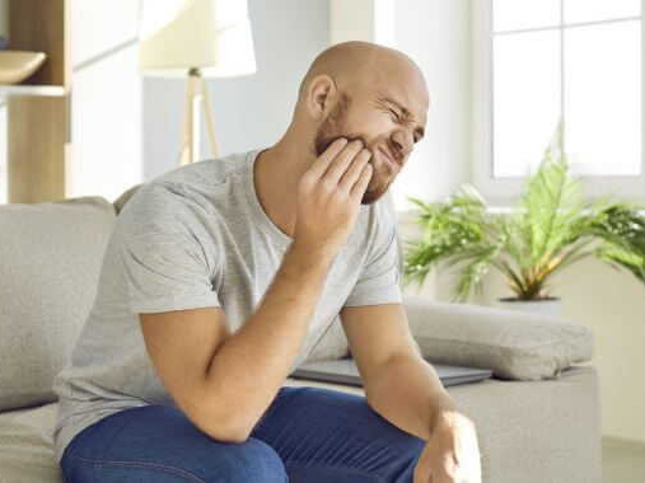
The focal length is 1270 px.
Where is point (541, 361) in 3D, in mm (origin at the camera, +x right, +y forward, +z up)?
(458, 2656, -252)

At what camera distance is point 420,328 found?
9.12 feet

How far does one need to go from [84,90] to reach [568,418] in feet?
6.67

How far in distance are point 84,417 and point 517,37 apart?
3.23 m

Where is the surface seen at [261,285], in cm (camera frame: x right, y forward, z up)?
(-9, 185, -6)

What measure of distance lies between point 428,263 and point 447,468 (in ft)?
7.96

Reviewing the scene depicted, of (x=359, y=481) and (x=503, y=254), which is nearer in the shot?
(x=359, y=481)

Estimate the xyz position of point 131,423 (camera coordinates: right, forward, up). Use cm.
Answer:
(-25, 169, -24)

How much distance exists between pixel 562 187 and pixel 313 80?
2.27 metres

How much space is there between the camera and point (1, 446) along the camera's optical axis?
2.02 meters

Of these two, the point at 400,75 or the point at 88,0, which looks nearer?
the point at 400,75

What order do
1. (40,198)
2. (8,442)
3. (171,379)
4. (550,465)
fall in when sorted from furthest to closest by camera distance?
(40,198) → (550,465) → (8,442) → (171,379)

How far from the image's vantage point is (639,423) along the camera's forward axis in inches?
165

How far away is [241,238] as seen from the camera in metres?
1.82

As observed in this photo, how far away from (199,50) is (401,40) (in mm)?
1095

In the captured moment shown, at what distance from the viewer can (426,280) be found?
4.47 m

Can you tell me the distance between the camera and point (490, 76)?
4753 millimetres

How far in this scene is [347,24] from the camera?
4.54 m

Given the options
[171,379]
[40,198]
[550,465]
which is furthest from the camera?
[40,198]

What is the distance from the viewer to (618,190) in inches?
172

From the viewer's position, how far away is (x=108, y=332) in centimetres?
180

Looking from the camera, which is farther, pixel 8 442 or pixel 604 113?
pixel 604 113

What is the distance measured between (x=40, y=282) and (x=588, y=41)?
268 cm
